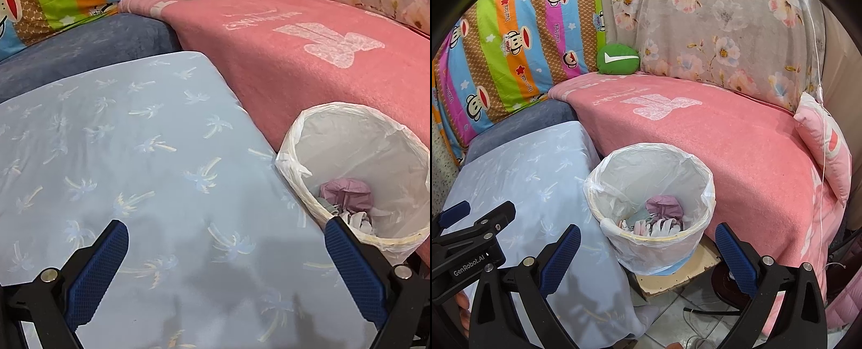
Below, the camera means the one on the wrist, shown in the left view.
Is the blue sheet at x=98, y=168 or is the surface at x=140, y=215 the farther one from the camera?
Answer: the blue sheet at x=98, y=168
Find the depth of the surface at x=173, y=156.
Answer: 32.5 cm
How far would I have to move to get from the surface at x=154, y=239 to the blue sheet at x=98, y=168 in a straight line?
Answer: 13.6 cm
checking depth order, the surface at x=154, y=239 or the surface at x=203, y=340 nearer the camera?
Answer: the surface at x=203, y=340
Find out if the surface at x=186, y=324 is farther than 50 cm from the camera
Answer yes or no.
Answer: no
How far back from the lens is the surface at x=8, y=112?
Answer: 42.8 cm
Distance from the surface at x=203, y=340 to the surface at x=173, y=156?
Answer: 22.2 cm
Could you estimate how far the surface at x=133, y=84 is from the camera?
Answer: 44.9 cm
